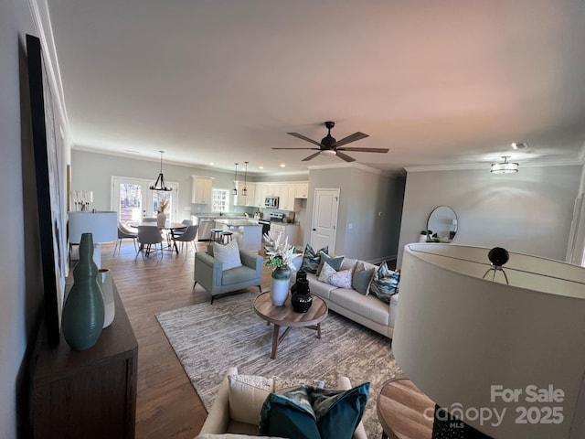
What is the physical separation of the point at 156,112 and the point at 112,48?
140 cm

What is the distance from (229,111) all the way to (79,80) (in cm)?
146

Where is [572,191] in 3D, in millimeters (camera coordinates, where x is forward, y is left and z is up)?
(4031, -4656, 463)

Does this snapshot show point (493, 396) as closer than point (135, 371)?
Yes

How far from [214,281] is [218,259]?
0.33m

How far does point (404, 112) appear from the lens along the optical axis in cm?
261

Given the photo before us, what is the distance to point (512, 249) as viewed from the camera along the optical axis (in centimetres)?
466

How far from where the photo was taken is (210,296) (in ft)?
12.6

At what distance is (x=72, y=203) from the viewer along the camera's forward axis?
5.36 metres

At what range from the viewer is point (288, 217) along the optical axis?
8.55 m

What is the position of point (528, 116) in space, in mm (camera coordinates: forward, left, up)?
(2463, -2399, 1044)

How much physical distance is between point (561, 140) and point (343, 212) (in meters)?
3.72

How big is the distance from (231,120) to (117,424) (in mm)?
3106

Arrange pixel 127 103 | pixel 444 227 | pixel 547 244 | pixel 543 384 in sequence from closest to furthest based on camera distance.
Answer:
pixel 543 384 → pixel 127 103 → pixel 547 244 → pixel 444 227

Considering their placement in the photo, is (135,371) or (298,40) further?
(298,40)

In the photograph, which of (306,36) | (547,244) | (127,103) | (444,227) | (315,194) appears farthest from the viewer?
(315,194)

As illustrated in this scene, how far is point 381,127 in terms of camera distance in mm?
3117

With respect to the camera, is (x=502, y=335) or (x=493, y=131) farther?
(x=493, y=131)

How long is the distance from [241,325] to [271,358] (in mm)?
744

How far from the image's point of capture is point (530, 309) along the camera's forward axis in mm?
449

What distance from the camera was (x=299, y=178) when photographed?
8641 mm

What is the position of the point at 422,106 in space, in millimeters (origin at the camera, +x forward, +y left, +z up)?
(2414, -1296, 1123)

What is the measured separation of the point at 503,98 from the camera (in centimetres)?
212
